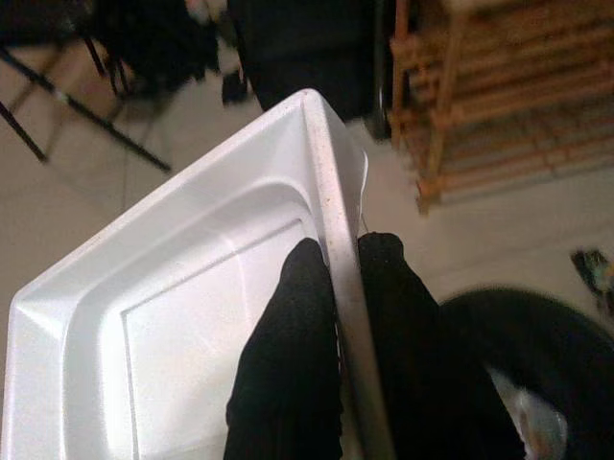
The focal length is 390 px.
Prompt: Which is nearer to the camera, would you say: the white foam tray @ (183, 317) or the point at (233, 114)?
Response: the white foam tray @ (183, 317)

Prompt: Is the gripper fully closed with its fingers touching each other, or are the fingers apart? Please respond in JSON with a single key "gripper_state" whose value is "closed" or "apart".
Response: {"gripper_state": "apart"}

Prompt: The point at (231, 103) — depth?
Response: approximately 104.2 centimeters

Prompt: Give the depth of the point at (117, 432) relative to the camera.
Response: approximately 18.3 centimeters

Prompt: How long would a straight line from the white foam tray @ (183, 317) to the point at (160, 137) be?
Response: approximately 94.3 centimeters

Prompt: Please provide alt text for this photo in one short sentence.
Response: Two black gripper fingers straddle the edge of a white plastic tray above a tiled floor.

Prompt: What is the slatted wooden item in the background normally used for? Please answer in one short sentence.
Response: A slatted wooden rack of this kind is normally used for storing items such as shoes.

